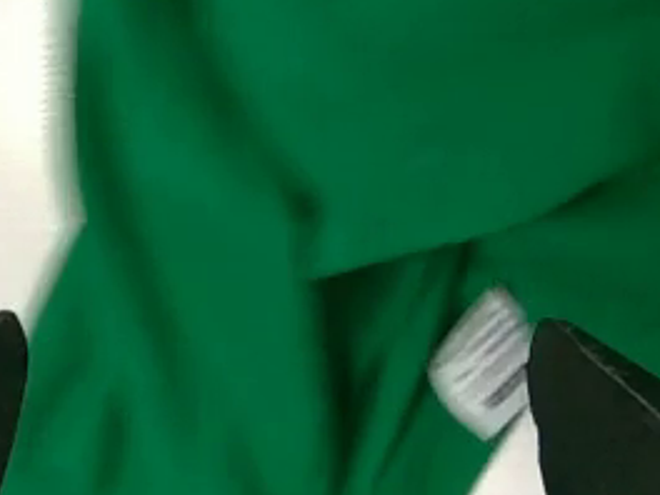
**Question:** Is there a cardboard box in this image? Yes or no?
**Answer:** no

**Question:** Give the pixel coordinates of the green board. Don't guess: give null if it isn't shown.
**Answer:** null

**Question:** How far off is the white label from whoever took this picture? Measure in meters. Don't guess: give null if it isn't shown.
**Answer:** Approximately 0.271 meters.

